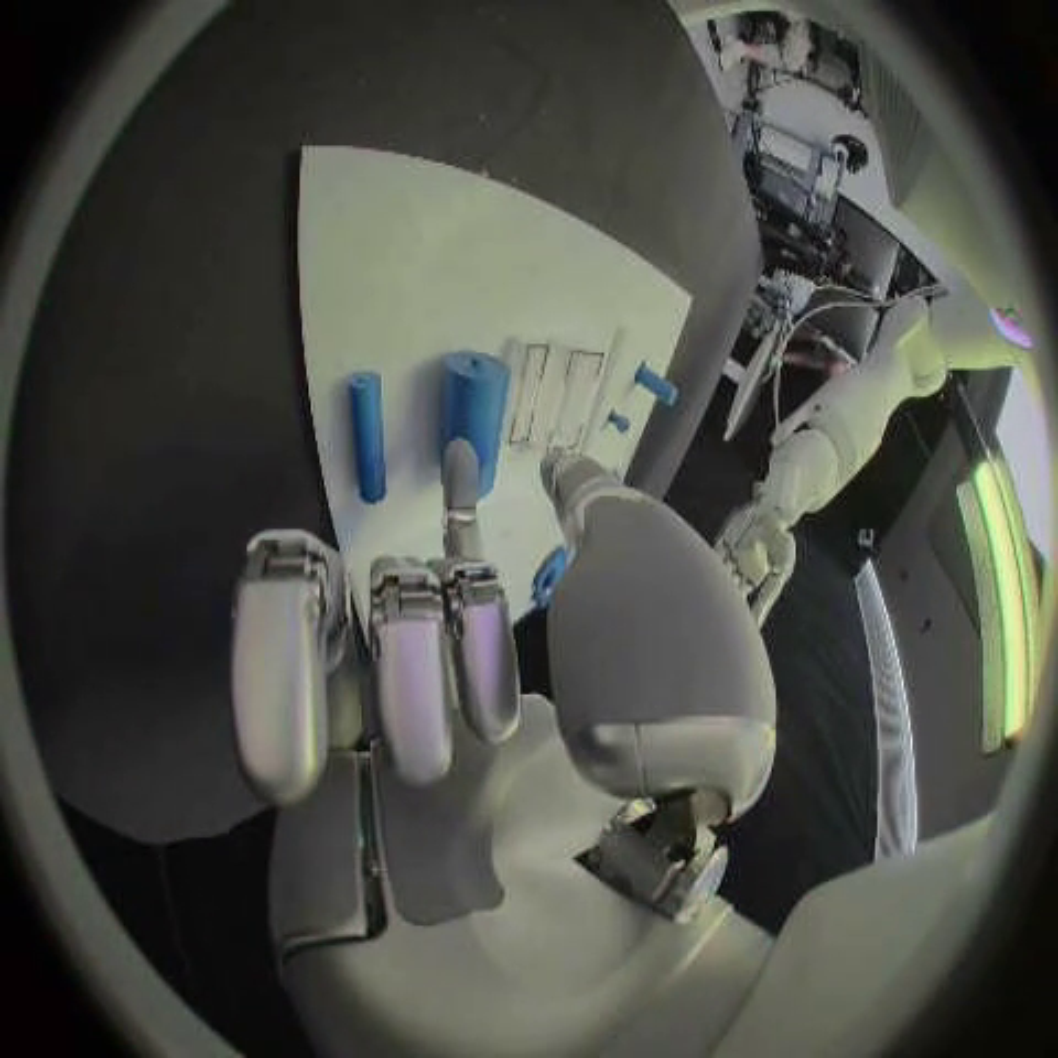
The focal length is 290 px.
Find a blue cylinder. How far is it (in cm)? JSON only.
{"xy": [364, 386], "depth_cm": 10.5}
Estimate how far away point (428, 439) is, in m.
0.160
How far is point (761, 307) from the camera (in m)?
1.028
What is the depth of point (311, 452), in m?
0.116
